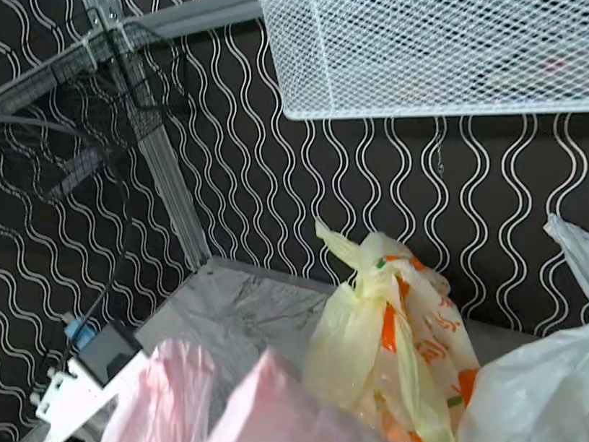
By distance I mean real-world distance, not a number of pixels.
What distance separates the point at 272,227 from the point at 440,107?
44.3 cm

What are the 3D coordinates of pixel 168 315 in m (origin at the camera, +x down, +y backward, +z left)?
(0.152, -0.799, 0.219)

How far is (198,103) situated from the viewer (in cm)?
77.3

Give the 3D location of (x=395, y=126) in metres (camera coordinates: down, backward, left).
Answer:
(-0.097, -0.619, -0.108)

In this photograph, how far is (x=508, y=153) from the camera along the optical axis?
567mm

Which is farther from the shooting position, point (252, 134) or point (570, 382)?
point (252, 134)

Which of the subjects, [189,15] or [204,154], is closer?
[189,15]

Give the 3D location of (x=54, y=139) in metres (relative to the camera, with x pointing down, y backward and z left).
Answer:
(-0.117, -0.699, 0.365)

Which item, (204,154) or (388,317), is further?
(204,154)

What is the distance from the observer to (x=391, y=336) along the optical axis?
17.39 inches

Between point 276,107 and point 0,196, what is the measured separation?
1.340 ft

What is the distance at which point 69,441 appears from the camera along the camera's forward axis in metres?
0.246

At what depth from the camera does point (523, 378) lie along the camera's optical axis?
36.8cm

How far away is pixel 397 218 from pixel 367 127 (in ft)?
0.388

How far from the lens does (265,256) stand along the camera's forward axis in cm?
87.4

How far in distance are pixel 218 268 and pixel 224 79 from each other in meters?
0.314

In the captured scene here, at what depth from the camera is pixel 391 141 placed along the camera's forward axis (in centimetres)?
63.0

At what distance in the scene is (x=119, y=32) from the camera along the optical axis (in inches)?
28.95

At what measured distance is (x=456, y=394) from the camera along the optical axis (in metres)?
0.444

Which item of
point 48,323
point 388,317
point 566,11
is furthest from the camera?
point 48,323

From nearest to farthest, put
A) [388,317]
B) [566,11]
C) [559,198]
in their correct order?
[566,11] < [388,317] < [559,198]

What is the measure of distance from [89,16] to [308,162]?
391mm

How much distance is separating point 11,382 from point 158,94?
0.494m
